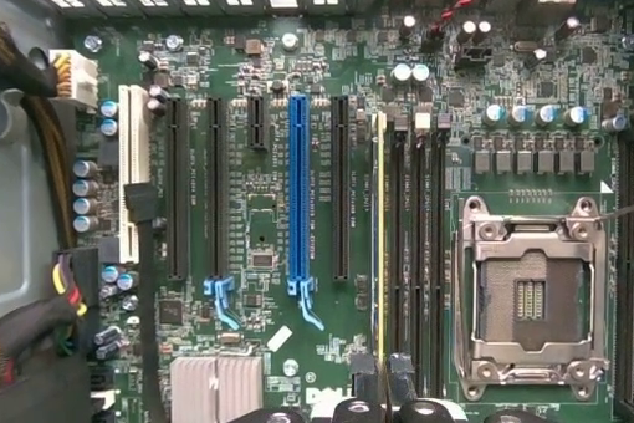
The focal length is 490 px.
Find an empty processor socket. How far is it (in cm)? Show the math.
Position in the image: (532, 299)
Endpoints: (529, 216), (531, 384)
Apparent size = √((531 − 529)² + (384 − 216)²) = 168 px
Real size ≈ 8.4 cm
Depth = focal length × real size / apparent size = 490 × 8.4 / 168 = 24.5 cm
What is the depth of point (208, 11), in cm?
24.3
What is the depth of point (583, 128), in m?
0.246
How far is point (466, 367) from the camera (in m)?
0.246
